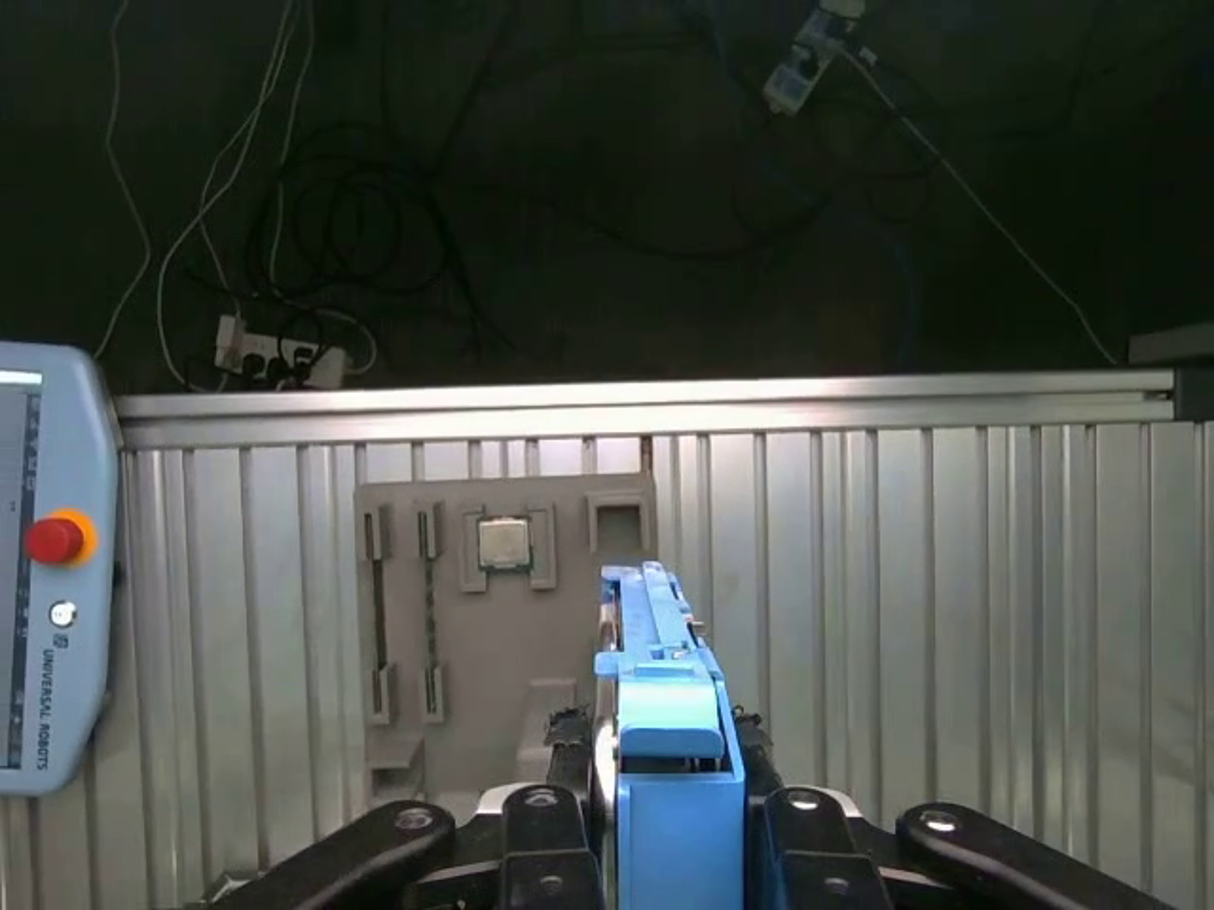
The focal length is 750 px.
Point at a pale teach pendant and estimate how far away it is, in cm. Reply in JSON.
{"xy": [50, 586], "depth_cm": 47.8}
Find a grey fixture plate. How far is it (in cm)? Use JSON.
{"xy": [503, 655], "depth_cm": 51.6}
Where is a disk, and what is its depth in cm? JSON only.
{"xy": [662, 694], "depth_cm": 13.2}
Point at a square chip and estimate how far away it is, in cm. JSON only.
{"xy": [503, 543], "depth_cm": 50.1}
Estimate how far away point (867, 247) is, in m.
1.34
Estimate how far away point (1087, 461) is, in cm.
53.0
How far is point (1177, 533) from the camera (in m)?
0.53
